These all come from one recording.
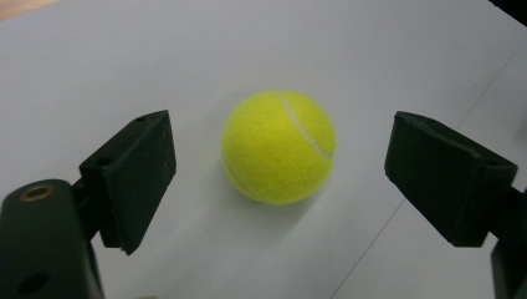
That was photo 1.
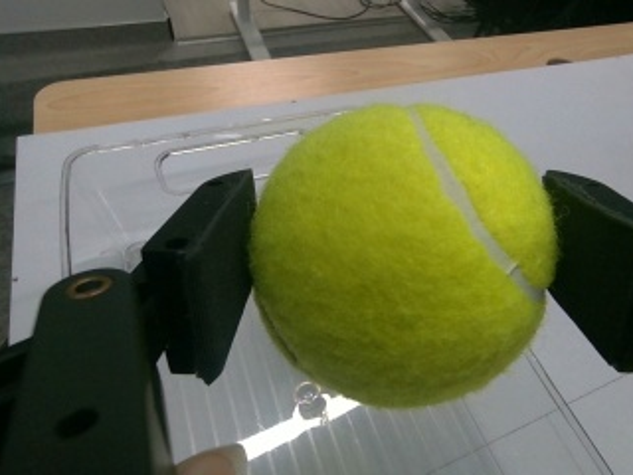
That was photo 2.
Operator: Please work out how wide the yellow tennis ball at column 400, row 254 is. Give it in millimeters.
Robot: Close to 67 mm.
